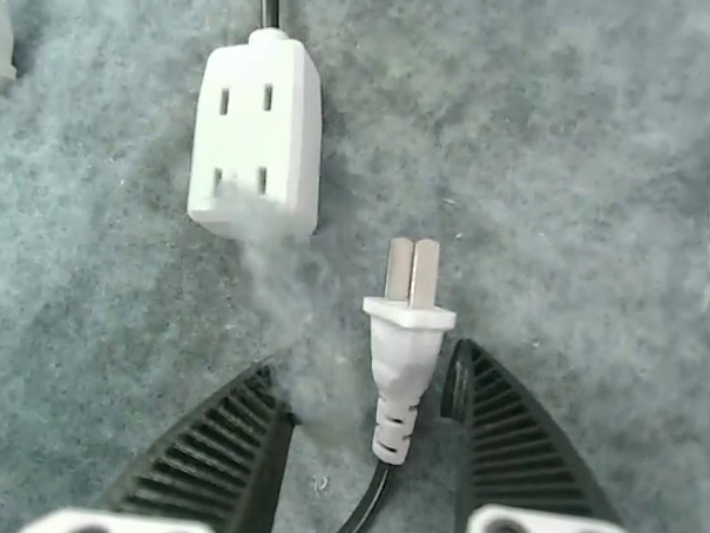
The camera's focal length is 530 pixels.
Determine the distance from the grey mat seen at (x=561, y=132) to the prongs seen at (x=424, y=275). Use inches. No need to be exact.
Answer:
2
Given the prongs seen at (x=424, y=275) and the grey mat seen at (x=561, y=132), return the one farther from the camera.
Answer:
grey mat
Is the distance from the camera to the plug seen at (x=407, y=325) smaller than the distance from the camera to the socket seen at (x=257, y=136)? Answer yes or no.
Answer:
Yes.
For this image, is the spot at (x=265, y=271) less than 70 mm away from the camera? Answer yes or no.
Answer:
No.
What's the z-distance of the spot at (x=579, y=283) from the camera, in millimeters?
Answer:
126
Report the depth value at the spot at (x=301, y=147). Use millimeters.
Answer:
133
